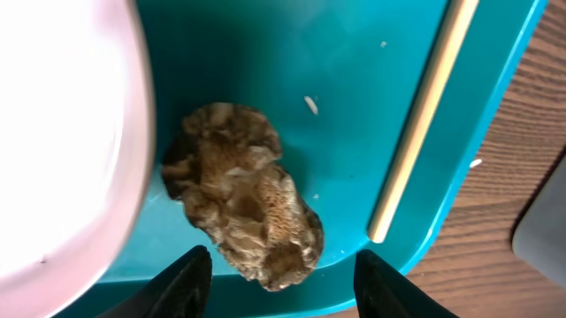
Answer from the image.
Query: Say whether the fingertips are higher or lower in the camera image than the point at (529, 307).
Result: higher
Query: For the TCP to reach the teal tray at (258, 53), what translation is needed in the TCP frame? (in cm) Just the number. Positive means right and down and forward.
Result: [-0.7, -6.3, 2.3]
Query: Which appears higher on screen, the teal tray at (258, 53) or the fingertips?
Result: the teal tray at (258, 53)
